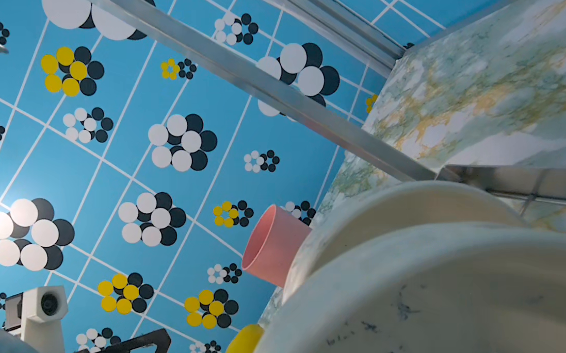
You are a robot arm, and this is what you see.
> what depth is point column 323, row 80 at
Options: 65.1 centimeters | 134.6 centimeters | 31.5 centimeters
65.1 centimeters
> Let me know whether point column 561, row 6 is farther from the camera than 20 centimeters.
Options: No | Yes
Yes
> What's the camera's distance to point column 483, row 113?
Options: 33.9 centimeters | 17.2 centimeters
33.9 centimeters
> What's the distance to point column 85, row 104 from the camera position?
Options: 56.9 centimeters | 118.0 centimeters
56.9 centimeters
